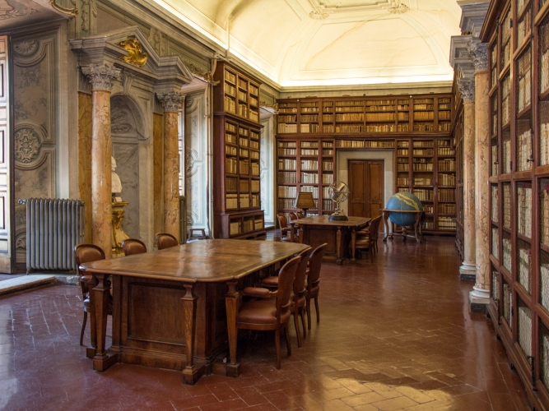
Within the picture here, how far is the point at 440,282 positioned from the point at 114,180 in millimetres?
5004

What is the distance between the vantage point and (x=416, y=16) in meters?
12.8

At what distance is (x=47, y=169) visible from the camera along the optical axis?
6458 millimetres

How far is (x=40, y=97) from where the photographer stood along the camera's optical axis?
645cm

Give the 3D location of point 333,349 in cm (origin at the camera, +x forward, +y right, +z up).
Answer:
(388, 48, -116)

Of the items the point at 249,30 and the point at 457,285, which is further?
the point at 249,30

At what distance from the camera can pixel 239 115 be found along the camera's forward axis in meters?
11.6

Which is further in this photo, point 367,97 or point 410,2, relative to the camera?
point 367,97

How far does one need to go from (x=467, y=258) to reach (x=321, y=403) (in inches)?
192

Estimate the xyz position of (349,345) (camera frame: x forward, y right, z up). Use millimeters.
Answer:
(3987, 619, -1160)

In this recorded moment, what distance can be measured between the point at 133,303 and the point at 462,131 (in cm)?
774

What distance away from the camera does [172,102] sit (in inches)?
333

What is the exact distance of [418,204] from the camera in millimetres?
12129

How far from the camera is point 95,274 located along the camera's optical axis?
3517mm

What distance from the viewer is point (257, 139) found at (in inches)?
506

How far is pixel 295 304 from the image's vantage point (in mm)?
3919

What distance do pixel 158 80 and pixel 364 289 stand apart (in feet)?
16.4

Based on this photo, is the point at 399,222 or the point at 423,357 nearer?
the point at 423,357

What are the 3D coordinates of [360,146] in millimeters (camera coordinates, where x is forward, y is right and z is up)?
(14357, 2570, 1752)

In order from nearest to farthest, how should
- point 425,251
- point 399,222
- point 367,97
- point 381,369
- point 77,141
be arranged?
point 381,369 → point 77,141 → point 425,251 → point 399,222 → point 367,97

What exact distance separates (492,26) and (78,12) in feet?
17.2

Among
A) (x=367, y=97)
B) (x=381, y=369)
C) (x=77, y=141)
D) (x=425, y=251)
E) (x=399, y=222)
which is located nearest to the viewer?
(x=381, y=369)

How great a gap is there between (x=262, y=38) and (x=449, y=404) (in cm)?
1147
